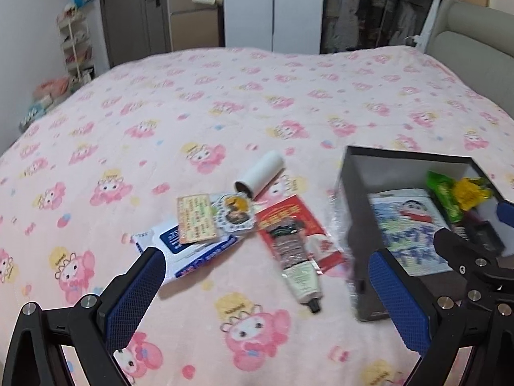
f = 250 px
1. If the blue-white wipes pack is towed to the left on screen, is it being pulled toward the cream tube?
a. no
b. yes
a
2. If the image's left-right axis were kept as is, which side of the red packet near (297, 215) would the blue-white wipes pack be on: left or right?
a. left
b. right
a
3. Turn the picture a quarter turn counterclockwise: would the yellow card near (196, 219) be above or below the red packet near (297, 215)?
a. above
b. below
b
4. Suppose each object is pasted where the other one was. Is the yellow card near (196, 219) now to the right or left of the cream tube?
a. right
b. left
a
